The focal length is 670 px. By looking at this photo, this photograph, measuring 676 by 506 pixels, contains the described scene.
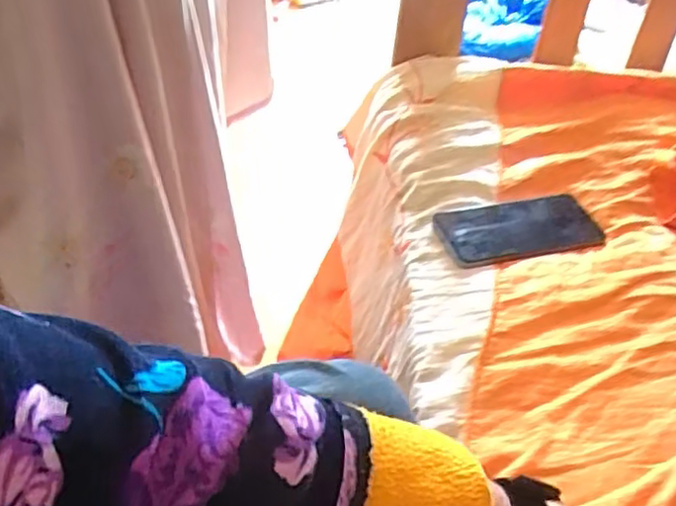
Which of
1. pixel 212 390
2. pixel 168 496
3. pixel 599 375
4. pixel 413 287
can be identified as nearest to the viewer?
pixel 168 496

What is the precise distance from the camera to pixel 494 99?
835mm

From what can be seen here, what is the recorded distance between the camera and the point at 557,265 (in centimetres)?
62.7

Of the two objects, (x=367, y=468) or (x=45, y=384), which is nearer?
(x=45, y=384)

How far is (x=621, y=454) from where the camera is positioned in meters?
0.472

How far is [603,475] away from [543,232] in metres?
0.267

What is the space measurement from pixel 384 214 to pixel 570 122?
0.844 ft

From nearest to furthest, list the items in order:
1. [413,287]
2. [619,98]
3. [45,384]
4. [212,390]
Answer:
1. [45,384]
2. [212,390]
3. [413,287]
4. [619,98]

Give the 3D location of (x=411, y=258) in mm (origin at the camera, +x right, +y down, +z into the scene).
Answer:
(71, 5, 639)

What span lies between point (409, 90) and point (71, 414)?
704 mm

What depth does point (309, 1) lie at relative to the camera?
2034 mm

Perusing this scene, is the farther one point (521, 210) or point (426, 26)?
point (426, 26)

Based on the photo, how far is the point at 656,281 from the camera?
614 mm

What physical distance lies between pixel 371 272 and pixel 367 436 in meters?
0.478

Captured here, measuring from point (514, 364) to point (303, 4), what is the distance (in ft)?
5.699

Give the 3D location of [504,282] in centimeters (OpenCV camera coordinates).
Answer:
(15.2, 2.7, 60.7)

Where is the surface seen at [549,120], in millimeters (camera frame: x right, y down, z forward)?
(260, -164, 821)

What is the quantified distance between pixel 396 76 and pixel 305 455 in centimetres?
68.0

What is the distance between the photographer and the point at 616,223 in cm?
68.5

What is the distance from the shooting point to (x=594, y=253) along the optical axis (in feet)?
2.114

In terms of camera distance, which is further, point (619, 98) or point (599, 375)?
point (619, 98)

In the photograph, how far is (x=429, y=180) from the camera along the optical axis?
71.2 cm

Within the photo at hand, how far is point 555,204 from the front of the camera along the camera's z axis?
0.696m
